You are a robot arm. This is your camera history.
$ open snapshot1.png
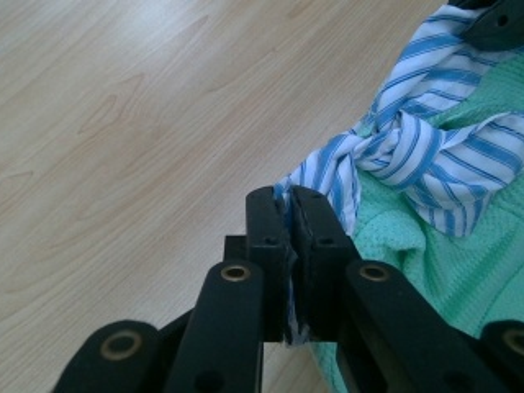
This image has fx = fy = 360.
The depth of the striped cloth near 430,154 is 10.3cm.
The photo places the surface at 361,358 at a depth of 6.8cm.
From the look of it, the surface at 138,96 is 24.0cm from the camera.
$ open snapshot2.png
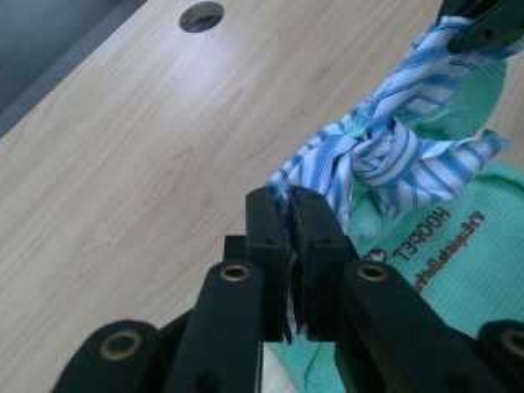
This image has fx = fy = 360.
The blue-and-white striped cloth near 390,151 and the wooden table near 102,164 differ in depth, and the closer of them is the blue-and-white striped cloth.
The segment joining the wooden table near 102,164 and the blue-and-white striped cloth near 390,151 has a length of 26.3cm.
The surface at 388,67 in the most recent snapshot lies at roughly 29.3cm from the camera.
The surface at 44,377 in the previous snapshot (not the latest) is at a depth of 17.0cm.
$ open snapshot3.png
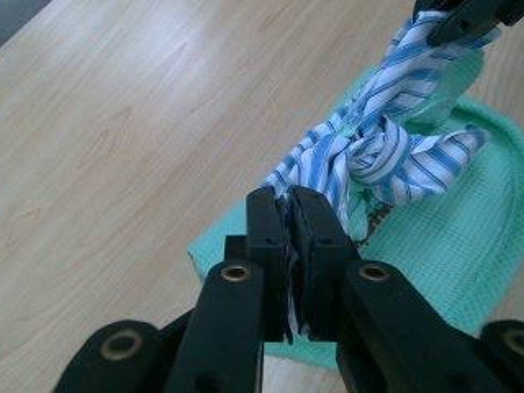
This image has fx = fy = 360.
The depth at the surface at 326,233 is 7.9cm.
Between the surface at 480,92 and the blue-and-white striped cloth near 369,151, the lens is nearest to the blue-and-white striped cloth near 369,151.
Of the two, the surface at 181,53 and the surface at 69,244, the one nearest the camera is the surface at 69,244.
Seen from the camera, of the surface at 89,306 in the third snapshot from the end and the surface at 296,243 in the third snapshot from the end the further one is the surface at 89,306 in the third snapshot from the end.
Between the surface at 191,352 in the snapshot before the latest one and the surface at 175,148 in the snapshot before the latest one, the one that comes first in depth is the surface at 191,352 in the snapshot before the latest one.
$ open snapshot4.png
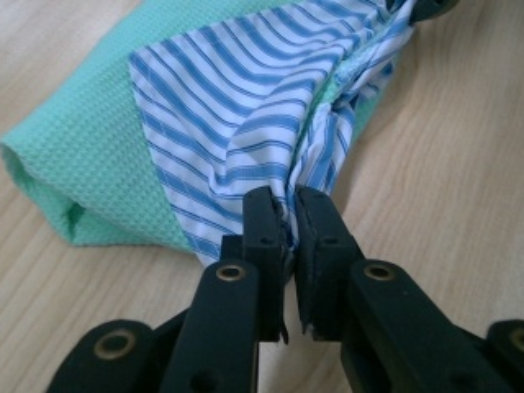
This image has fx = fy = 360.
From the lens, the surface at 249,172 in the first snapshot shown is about 21.5cm away.
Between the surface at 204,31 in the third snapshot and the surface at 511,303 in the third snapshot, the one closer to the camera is the surface at 511,303 in the third snapshot.
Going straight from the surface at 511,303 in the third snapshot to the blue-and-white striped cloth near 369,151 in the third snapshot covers 12.3cm.
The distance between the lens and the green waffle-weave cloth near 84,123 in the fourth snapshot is 11.0cm.
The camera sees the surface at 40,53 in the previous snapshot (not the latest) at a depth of 31.8cm.
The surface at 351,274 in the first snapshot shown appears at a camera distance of 7.0cm.
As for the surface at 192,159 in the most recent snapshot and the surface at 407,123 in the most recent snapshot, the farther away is the surface at 407,123 in the most recent snapshot.
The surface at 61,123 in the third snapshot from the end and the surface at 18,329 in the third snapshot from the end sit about 18.8cm from each other.
